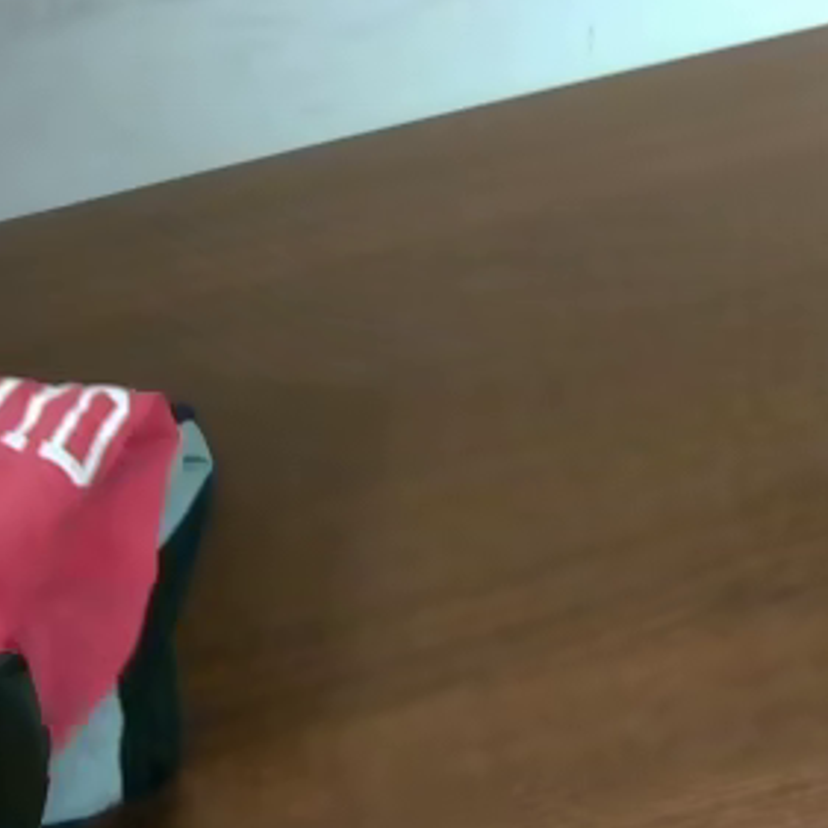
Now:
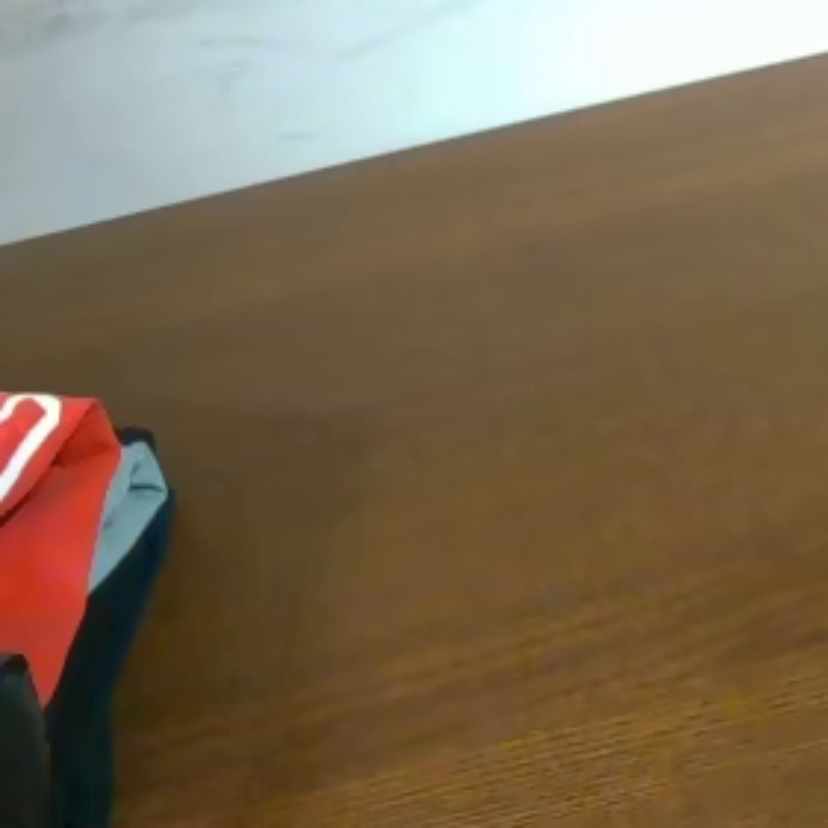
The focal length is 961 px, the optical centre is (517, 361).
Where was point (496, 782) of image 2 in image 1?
[508, 717]
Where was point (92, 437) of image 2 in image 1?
[156, 425]
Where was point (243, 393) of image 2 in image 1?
[271, 365]
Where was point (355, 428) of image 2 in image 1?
[376, 400]
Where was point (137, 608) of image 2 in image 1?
[188, 565]
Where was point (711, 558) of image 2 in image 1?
[696, 524]
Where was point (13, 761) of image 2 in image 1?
on the gripper
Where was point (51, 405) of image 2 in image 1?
[121, 398]
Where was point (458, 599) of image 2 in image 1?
[473, 559]
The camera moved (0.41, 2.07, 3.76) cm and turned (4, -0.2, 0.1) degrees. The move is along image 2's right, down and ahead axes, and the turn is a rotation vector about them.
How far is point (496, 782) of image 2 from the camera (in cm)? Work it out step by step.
Same point in image 1: (508, 717)
Lens distortion: small
Without the rotation = (508, 717) rotated by (-4, 0.2, -0.1) degrees = (512, 795)
Parallax in x = 512 − 496 = 16 px
Pixels from centre = 512 − 517 = -5 px
Depth = (focal length × move right − pixels from centre × move ahead) ÷ parallax = (961 × 0.41 − (-5) × 3.76) ÷ 16 = (394.01 − (-18.8)) ÷ 16 = 412.81 ÷ 16 = 25.8 cm
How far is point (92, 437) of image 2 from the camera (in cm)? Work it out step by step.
Same point in image 1: (156, 425)
Lens distortion: small
Without the rotation = (156, 425) rotated by (-4, 0.2, -0.1) degrees = (157, 493)
Parallax in x = 157 − 92 = 65 px
Pixels from centre = 157 − 517 = -360 px
Depth = (focal length × move right − pixels from centre × move ahead) ÷ parallax = (961 × 0.41 − (-360) × 3.76) ÷ 65 = (394.01 − (-1353.6)) ÷ 65 = 1747.61 ÷ 65 = 26.9 cm
